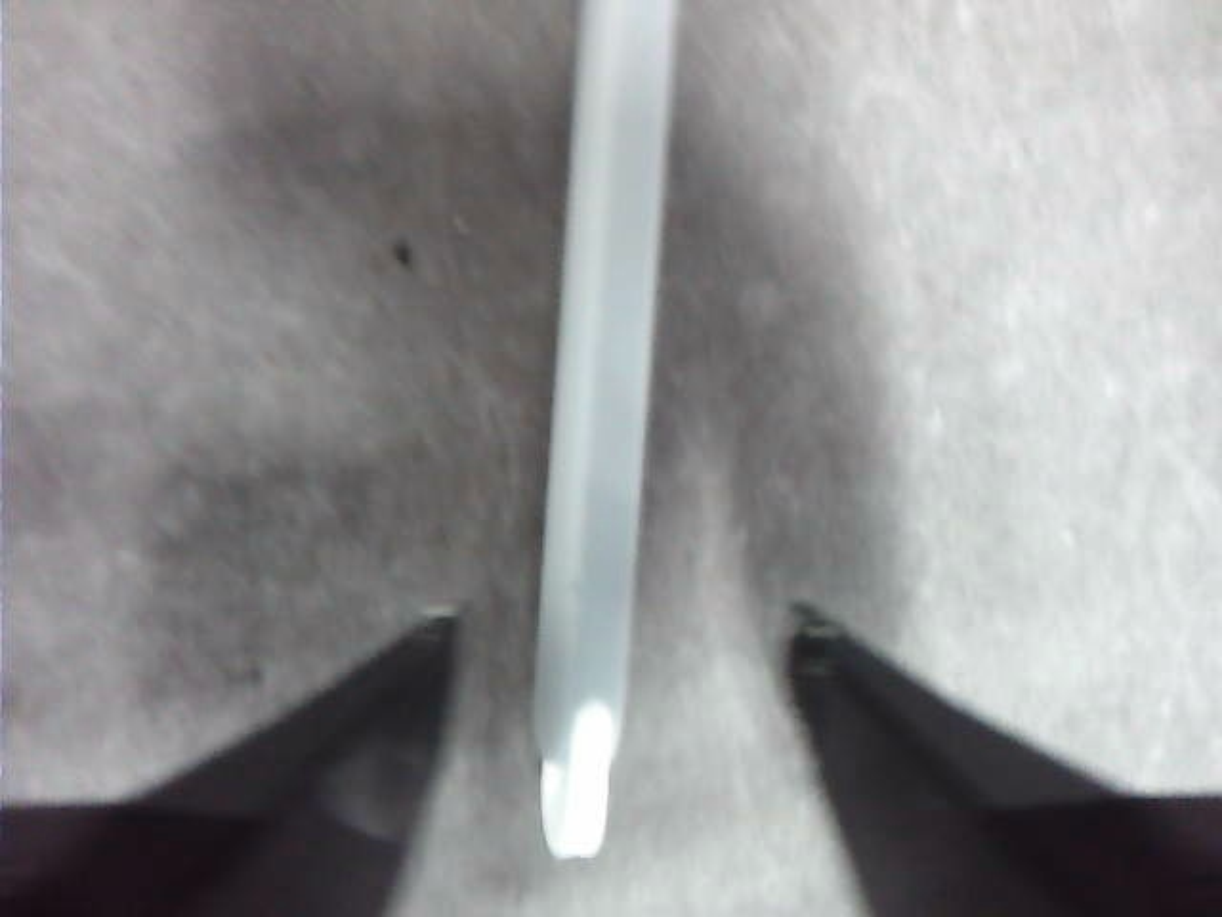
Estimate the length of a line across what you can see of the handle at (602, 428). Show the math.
Physical size ≈ 1.6 cm
Endpoints: (552, 425), (644, 431)
Size in pixels = √((644 - 552)² + (431 - 425)²) = 92 px
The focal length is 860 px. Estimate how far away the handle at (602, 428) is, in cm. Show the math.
Depth = focal length · physical size / size in pixels = 860 · 1.6 / 92 = 15.0 cm
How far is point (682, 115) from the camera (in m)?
0.163
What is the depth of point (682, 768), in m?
0.151
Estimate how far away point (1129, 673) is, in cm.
17.1
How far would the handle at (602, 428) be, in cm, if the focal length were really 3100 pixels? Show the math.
Depth = focal length · physical size / size in pixels = 3100 · 1.6 / 92 = 53.9 cm
